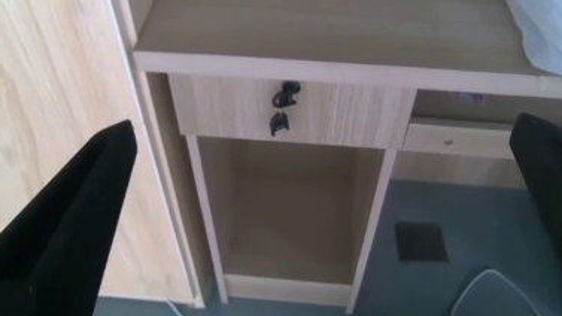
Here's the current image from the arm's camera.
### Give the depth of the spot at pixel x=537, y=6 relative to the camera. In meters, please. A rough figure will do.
Looks like 0.48 m.

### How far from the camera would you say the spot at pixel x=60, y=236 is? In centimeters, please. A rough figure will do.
About 9 cm.

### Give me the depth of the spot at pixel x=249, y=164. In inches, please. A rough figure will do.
Its depth is about 41 in.

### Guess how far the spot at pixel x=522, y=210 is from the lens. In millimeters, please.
Estimated at 1114 mm.

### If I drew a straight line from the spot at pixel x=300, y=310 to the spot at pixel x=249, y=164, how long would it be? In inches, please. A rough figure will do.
Best guess: 12 in.

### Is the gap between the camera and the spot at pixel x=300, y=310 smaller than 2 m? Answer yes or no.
yes

